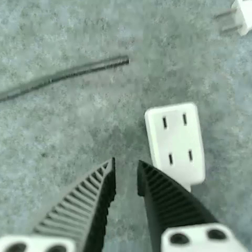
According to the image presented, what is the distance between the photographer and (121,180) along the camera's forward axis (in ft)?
0.506

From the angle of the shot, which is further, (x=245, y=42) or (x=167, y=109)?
(x=245, y=42)

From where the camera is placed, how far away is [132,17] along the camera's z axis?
0.553 ft

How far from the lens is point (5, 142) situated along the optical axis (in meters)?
0.155

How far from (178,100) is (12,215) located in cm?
12.8

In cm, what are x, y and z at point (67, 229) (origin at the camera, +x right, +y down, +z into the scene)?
(-1.9, 3.4, 8.0)

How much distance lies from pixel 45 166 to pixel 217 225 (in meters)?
0.112

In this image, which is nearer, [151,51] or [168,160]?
[168,160]

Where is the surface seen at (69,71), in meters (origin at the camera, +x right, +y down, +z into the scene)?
(-0.038, -0.037, 0.162)

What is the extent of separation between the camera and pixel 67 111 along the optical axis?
0.520 feet

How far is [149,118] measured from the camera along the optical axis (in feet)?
0.455

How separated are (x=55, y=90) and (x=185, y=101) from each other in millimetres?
88

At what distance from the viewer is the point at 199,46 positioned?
0.550 ft

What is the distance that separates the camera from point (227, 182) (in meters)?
0.156

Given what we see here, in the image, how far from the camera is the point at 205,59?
16.7cm

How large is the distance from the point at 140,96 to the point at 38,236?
10.8 cm
